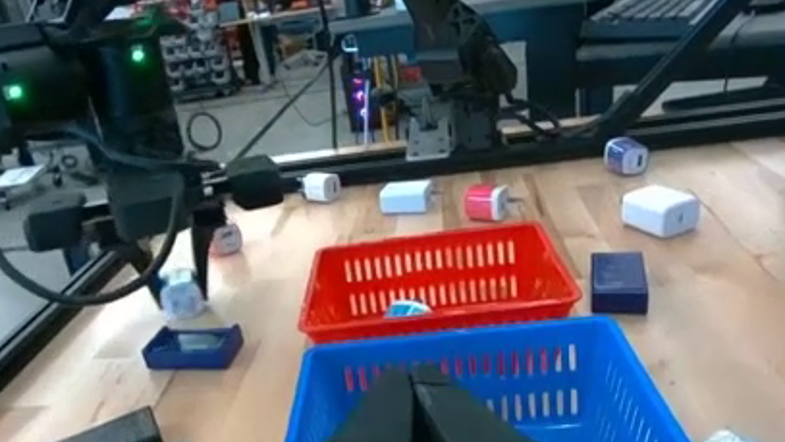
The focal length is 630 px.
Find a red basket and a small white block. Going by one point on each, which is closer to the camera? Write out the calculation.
Red basket: pixel (488, 275), depth ≈ 43.6 cm
Small white block: pixel (404, 195), depth ≈ 62.6 cm
Depths: 43.6 < 62.6
Answer: red basket
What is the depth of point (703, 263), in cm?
45.2
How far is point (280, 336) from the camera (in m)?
0.455
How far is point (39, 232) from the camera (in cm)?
44.0
